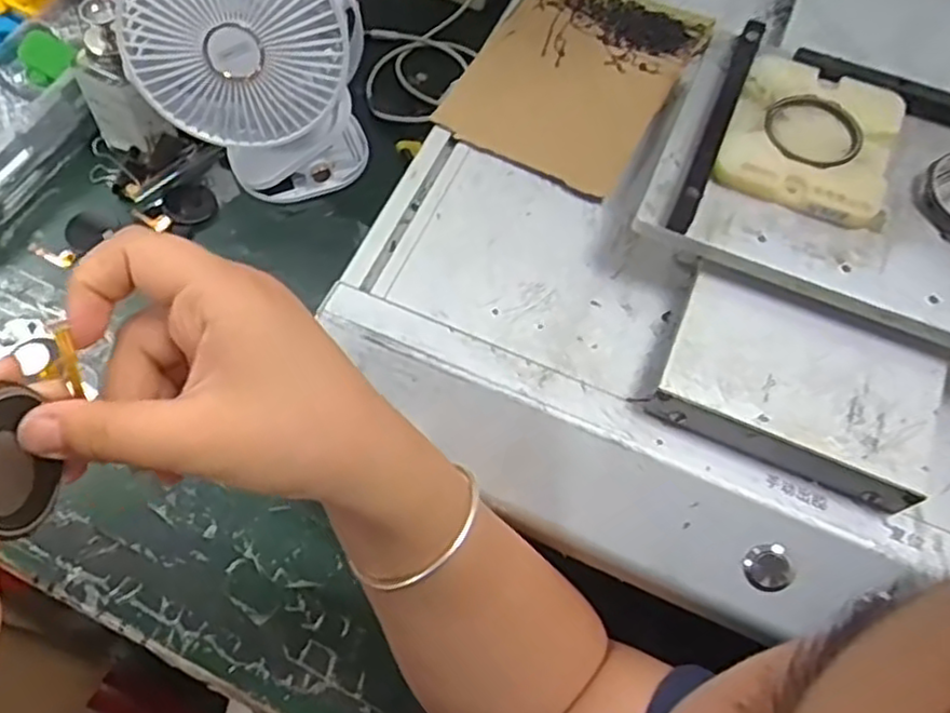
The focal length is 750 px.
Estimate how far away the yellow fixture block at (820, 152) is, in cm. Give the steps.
Endpoints: (725, 134), (887, 185)
True size ≈ 8.3 cm
Size in pixels = √((887 - 725)² + (185 - 134)²) = 170 px
Distance = focal length · true size / size in pixels = 750 · 8.3 / 170 = 36.6 cm
